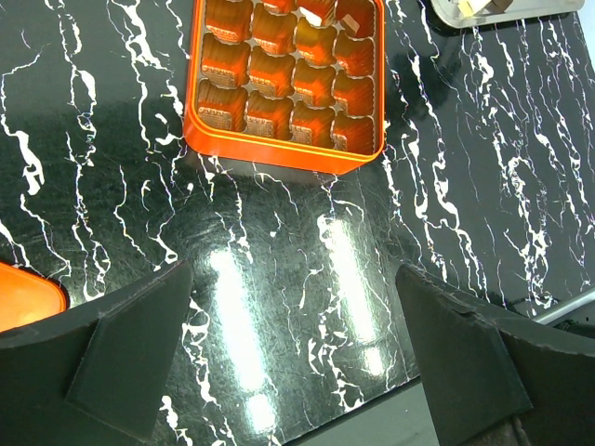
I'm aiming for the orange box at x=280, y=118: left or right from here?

left

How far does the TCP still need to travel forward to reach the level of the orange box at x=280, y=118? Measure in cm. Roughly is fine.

22 centimetres

